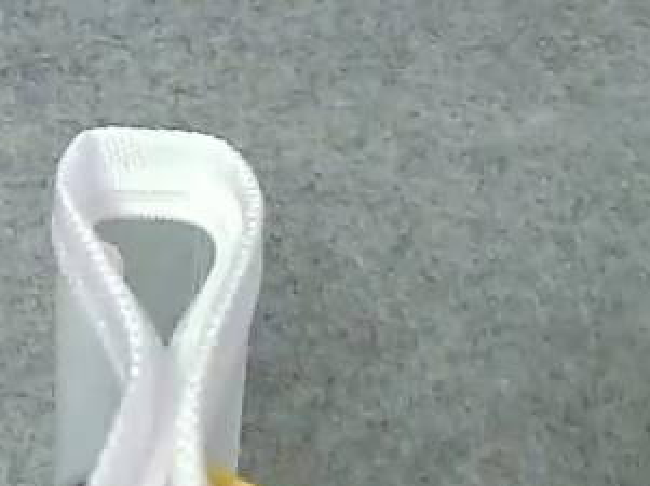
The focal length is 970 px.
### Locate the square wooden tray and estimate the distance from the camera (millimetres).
I don't see any square wooden tray in this image.

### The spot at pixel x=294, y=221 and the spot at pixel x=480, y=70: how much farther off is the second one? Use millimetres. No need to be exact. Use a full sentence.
Behind the spot at pixel x=294, y=221, at a greater camera distance, sits the spot at pixel x=480, y=70, by 101 millimetres.

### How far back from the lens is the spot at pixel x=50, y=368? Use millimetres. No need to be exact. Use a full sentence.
The camera's distance to the spot at pixel x=50, y=368 comes out to 342 millimetres.

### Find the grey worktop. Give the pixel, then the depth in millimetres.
x=553, y=152, 508 millimetres

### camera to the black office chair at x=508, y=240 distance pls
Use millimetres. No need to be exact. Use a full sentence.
I can't answer that: there isn't a black office chair in the photo.

